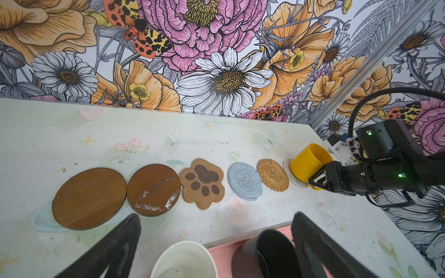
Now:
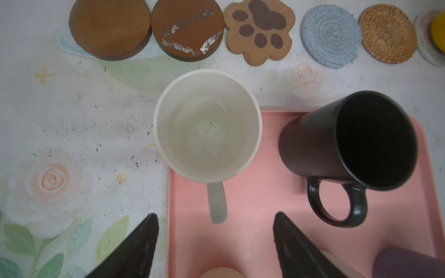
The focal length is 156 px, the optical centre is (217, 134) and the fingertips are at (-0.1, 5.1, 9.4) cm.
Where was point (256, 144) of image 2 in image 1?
out of view
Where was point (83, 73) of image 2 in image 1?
[53, 249]
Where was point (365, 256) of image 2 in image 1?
out of view
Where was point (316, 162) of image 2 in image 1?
out of view
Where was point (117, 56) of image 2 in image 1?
[93, 225]
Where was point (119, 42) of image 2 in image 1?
[98, 212]
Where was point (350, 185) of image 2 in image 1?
out of view
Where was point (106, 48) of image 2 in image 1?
[85, 220]
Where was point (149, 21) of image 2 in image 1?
[126, 191]
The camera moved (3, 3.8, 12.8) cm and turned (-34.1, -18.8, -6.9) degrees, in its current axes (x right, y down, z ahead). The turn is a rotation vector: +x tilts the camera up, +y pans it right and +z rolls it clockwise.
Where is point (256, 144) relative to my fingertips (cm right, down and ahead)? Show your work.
Same point in image 1: out of view, so can't triangulate
Depth by eye ≈ 11.7 cm
Right of the camera = (x − centre x) × depth / focal length = (256 − 217) × 11.7 / 156 = 2.9 cm
Down from the camera = (y − centre y) × depth / focal length = (144 − 134) × 11.7 / 156 = 0.8 cm
Offset = (right, down, depth) − fingertips = (2.9, 0.8, 11.7) − (-0.1, 5.1, 9.4) = (3.0, -4.3, 2.3) cm
If I closed now, would that point be between the fingertips? no
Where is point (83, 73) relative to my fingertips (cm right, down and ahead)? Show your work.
Same point in image 1: (53, 249)
Lens distortion: small
Without the rotation = (53, 249) rotated by (34.1, 18.8, 6.9) degrees = (147, 119)
Parallax in x = 147 − 83 = 64 px
Pixels from centre = 147 − 217 = -70 px
Depth = (focal length × move right − pixels from centre × move ahead) / parallax = (156 × 3 − (-70) × 12.8) / 64 = (468 − (-896)) / 64 = 1364 / 64 = 21.3 cm
Right of the camera ≈ -18.2 cm
Down from the camera ≈ -7.7 cm
Offset = (right, down, depth) − fingertips = (-18.2, -7.7, 21.3) − (-0.1, 5.1, 9.4) = (-18.1, -12.8, 11.9) cm
If I closed now, would that point be between the fingertips? no
